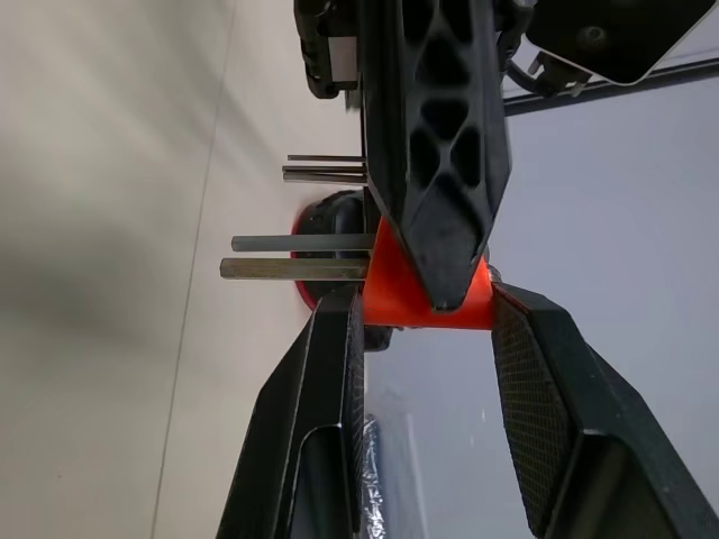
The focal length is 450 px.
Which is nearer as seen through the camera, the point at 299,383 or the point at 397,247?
the point at 299,383

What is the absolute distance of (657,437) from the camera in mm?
57

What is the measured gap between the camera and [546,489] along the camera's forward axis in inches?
2.55

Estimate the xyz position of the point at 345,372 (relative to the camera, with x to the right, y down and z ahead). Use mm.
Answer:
(-1, 16, 67)

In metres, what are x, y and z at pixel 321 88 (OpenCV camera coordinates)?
(-0.010, -0.055, 0.134)

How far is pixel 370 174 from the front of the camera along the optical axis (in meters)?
0.09

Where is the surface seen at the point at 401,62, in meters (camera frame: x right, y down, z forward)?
(0.008, -0.034, 0.073)

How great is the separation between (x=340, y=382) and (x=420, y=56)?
0.179 ft

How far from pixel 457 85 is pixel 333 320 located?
4.5 cm

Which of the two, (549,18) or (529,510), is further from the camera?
(549,18)

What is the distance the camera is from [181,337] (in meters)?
0.23

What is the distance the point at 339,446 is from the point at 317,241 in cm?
6.0

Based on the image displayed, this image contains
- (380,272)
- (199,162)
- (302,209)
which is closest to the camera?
(380,272)

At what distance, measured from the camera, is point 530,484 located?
0.07 metres

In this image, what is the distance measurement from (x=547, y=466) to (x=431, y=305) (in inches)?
1.36

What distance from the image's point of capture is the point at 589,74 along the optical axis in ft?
0.45

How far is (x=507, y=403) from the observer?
82 mm

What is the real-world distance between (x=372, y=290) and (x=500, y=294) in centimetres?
2.6

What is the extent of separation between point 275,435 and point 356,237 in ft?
0.20

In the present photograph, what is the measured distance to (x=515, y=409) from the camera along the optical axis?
78 mm

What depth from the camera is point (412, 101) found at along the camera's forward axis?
0.239 feet

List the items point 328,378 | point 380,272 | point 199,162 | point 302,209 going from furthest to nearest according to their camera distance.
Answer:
point 302,209, point 199,162, point 380,272, point 328,378

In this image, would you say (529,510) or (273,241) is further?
(273,241)
